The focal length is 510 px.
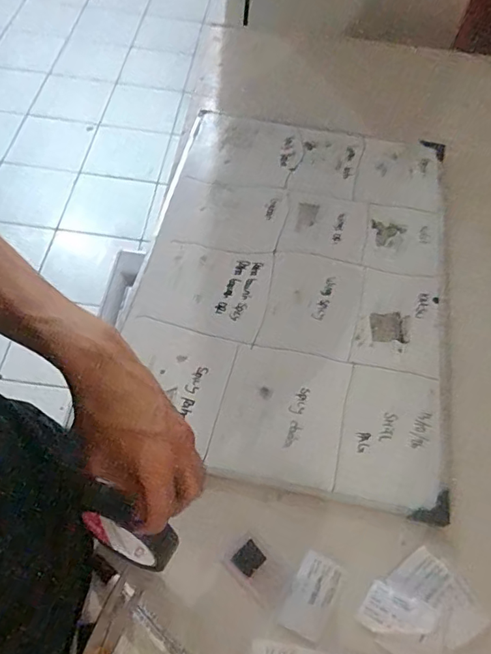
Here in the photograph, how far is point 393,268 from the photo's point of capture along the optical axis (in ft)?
2.233

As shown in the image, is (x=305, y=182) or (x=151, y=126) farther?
(x=151, y=126)

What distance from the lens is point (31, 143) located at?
6.268 feet

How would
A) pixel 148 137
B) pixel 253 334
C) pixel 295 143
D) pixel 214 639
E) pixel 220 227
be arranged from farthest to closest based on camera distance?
pixel 148 137
pixel 295 143
pixel 220 227
pixel 253 334
pixel 214 639

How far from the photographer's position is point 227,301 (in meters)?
0.633

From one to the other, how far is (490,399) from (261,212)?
38.3 centimetres

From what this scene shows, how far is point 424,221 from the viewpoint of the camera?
0.712 meters

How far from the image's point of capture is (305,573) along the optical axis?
47.2 cm

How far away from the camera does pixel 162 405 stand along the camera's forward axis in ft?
1.226

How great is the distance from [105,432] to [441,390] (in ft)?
1.318

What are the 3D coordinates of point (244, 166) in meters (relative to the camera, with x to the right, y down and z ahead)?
(-0.001, -0.241, 0.786)

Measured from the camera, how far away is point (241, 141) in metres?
0.808

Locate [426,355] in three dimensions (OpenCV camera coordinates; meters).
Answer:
(0.213, 0.035, 0.606)

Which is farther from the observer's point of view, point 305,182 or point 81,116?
point 81,116

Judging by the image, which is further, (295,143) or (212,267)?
(295,143)

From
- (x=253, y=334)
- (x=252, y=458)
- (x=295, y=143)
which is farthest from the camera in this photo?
(x=295, y=143)

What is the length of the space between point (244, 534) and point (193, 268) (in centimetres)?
33.2

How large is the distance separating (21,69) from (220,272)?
1.875 metres

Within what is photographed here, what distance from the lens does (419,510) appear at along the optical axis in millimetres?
510

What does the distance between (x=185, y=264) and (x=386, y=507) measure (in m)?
0.374

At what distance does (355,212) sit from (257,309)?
214mm

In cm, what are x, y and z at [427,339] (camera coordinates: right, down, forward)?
(21.9, 1.5, 62.2)

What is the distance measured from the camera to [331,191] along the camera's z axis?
2.432 ft
